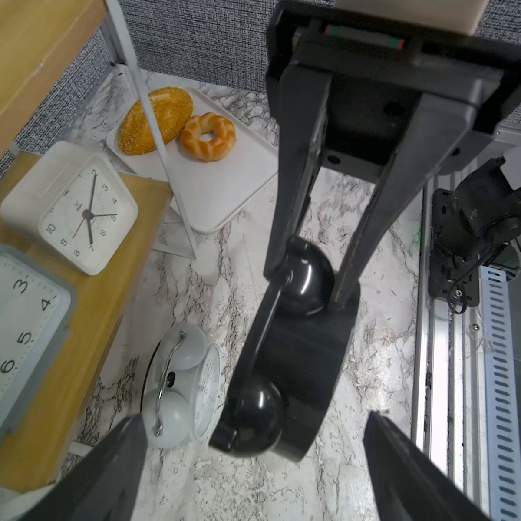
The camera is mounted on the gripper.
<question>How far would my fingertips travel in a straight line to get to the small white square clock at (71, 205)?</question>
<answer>The gap is 228 millimeters.</answer>
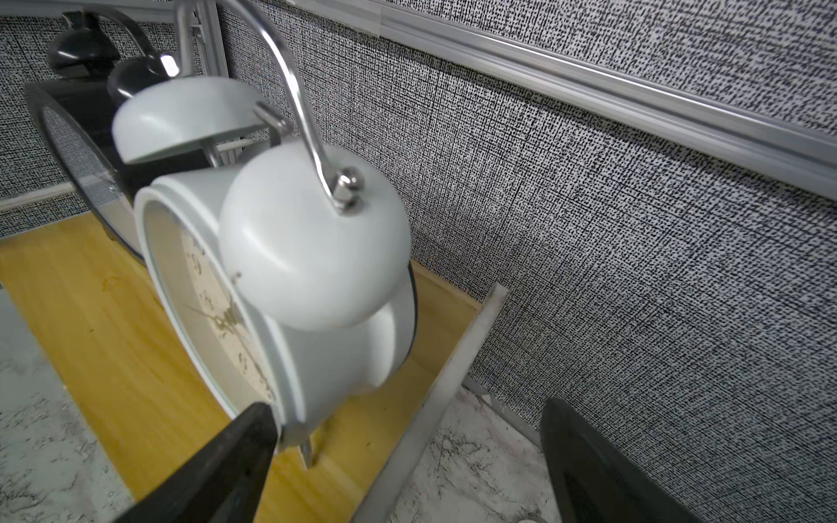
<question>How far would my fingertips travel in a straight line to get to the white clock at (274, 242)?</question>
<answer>The gap is 68 millimeters.</answer>
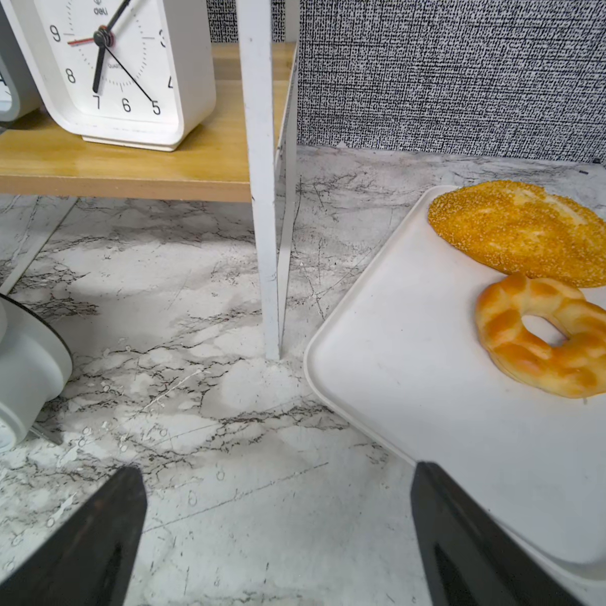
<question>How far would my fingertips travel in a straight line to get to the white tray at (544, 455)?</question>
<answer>The gap is 236 millimeters.</answer>
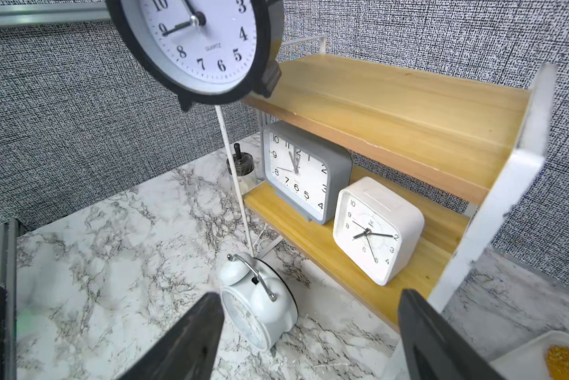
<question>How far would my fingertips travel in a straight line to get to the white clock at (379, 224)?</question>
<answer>The gap is 165 millimeters.</answer>
